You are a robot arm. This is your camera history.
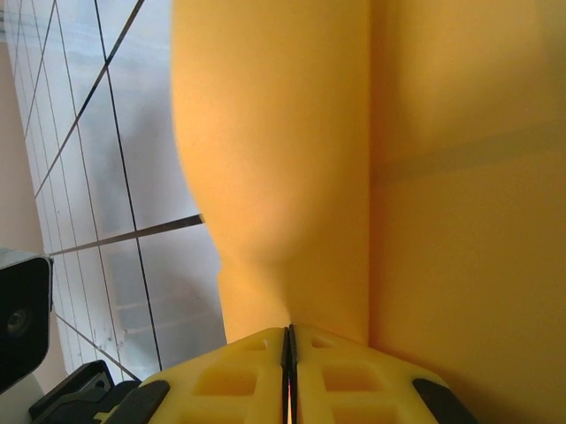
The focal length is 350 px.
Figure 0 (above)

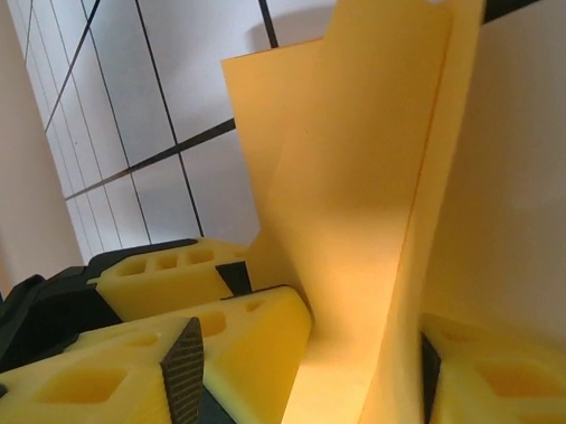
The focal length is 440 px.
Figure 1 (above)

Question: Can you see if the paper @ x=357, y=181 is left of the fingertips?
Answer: No.

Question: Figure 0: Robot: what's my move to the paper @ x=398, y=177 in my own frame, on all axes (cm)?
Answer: Right: 2.1 cm / up: 4.8 cm / back: 0.1 cm.

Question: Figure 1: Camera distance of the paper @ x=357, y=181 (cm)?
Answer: ~10.1 cm.

